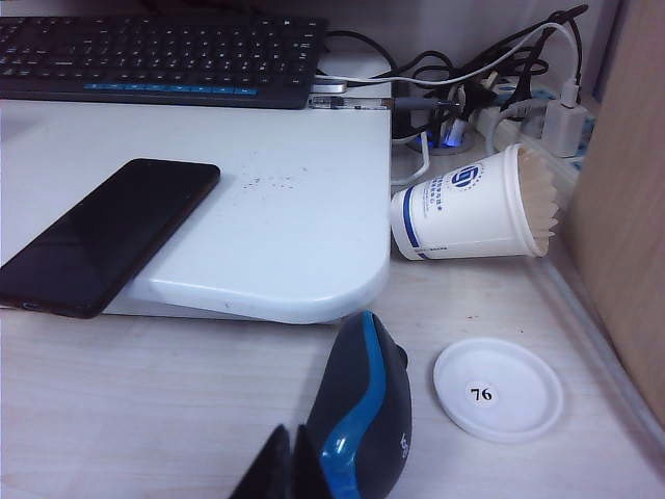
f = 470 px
Question: Please report the distance between the lens and the white round lid. (Unit: centimeters) Answer in JSON.
Answer: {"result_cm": 27.0}

Question: Robot, is the white cup under 31 cm from your finger tips? Answer in JSON.
Answer: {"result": true}

Question: Please estimate how far the phone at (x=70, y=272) lies ahead of the gripper tips along its pointing axis. (Unit: centimeters) Answer in JSON.
Answer: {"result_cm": 15.1}

Question: The white round lid on the left side of the tool? Answer in JSON.
Answer: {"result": false}

